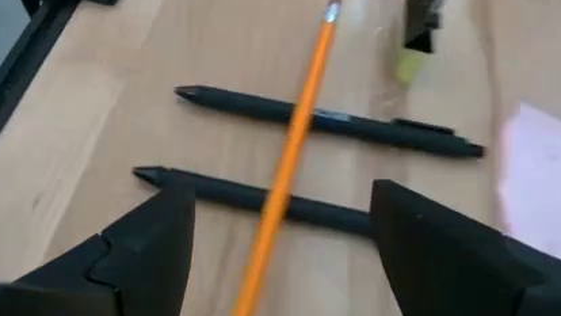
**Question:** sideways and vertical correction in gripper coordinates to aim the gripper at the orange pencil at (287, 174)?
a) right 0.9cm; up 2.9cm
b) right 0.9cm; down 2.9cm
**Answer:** b

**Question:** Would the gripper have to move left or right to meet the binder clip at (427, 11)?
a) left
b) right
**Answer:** b

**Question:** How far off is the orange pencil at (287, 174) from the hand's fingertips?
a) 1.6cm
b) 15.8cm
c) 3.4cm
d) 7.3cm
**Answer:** d

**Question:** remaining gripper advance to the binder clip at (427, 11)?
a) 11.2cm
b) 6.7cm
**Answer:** a

